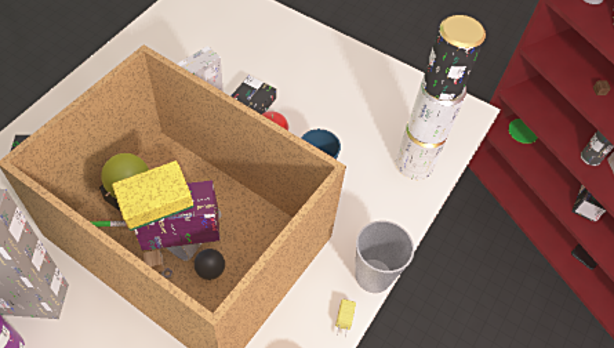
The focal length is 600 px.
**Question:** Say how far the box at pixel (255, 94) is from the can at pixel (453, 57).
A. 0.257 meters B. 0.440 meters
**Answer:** B. 0.440 meters

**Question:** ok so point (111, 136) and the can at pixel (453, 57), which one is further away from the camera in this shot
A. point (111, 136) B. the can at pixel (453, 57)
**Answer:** A. point (111, 136)

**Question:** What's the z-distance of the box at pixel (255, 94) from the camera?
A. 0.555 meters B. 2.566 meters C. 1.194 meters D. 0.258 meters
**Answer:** C. 1.194 meters

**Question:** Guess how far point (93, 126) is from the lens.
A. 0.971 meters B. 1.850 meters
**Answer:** A. 0.971 meters

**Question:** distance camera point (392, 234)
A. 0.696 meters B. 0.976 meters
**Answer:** B. 0.976 meters

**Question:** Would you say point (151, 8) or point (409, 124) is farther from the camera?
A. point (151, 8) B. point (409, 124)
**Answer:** A. point (151, 8)

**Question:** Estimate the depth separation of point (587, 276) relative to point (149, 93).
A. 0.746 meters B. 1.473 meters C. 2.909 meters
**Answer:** A. 0.746 meters

